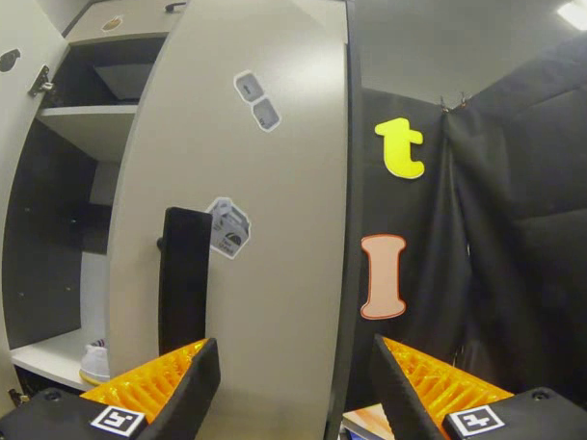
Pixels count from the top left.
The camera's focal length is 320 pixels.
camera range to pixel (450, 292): 0.900 meters
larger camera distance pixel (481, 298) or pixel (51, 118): pixel (481, 298)
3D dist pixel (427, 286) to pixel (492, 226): 0.304 meters
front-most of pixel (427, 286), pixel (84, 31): pixel (84, 31)
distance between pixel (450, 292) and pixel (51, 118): 1.148 meters
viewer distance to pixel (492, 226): 0.821 meters
